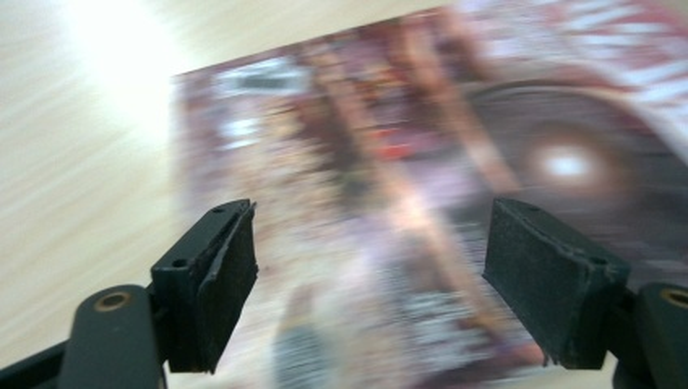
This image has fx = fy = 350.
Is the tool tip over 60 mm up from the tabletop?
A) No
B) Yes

A

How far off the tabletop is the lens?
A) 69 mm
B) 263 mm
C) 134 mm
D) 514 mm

C

